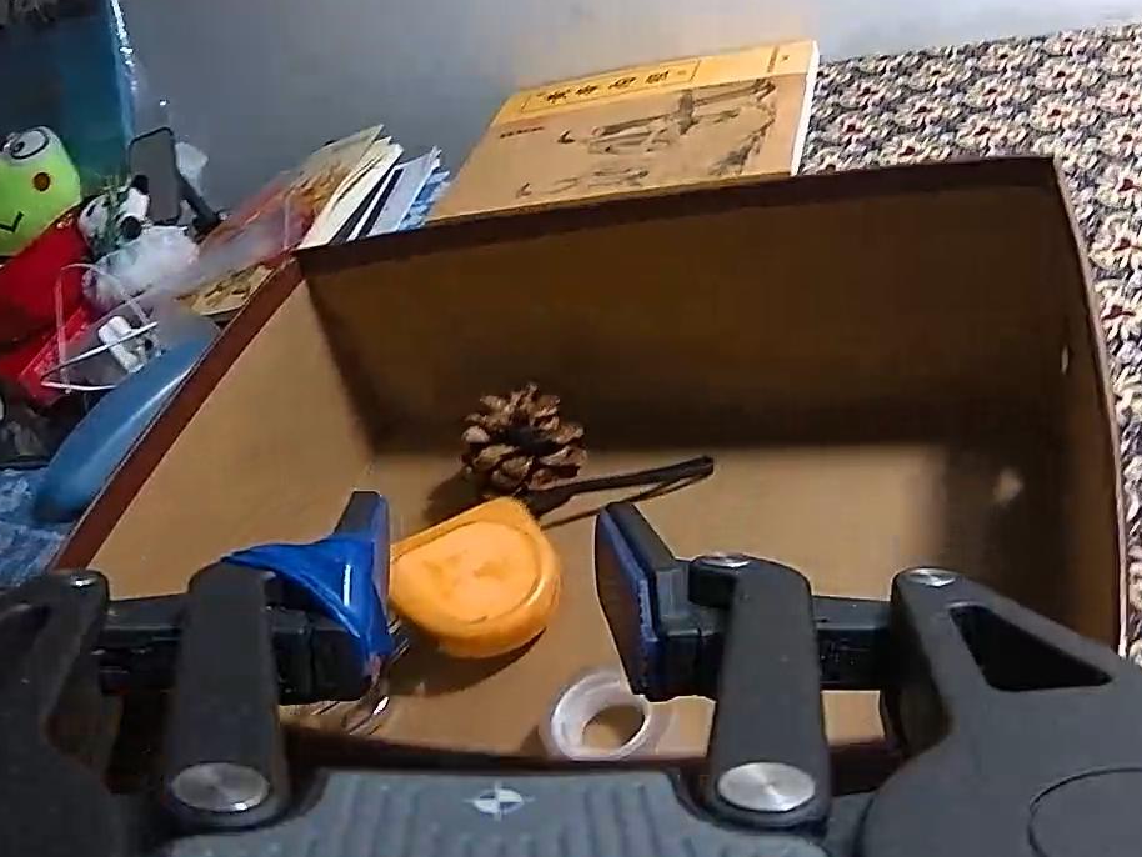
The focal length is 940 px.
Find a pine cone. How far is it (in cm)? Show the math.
Location: (516, 436)
Endpoints: (464, 448), (581, 429)
Size in pixels = √((581 − 464)² + (448 − 429)²) = 119 px
Real size ≈ 4.8 cm
Distance = focal length × real size / size in pixels = 940 × 4.8 / 119 = 37.9 cm
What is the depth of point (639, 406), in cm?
39.5
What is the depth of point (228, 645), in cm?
7.6
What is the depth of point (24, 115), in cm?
88.2
